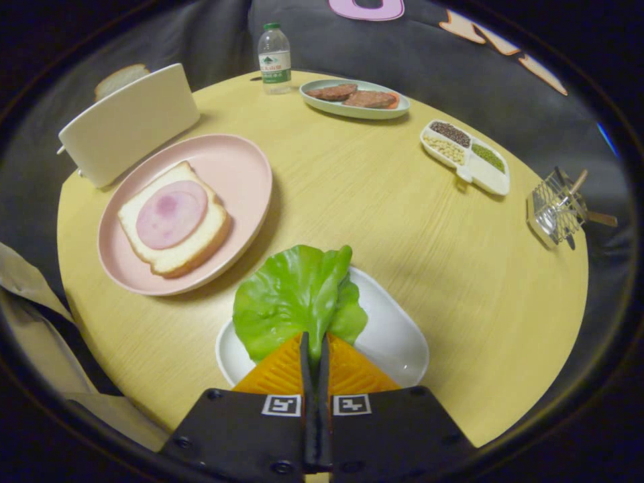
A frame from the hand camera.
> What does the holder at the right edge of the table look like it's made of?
Shiny metal
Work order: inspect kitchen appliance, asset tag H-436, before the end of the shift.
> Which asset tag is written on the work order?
H-436
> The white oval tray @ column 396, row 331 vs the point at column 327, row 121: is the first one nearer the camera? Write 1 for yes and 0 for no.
1
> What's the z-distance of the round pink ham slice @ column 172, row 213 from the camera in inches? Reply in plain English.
The camera's distance to the round pink ham slice @ column 172, row 213 comes out to 6.4 inches.
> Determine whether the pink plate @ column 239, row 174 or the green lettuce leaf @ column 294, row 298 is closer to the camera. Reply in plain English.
Between the pink plate @ column 239, row 174 and the green lettuce leaf @ column 294, row 298, the one closer to the camera is the green lettuce leaf.
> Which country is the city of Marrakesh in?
Marrakesh is in Morocco.
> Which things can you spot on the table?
There's a toaster, a bottle, a pink plate with bread and ham, a dish of brown patties, a divided tray of beans or grains, a metal holder with utensils, and a white dish with lettuce.
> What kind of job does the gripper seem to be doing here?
Making a sandwich
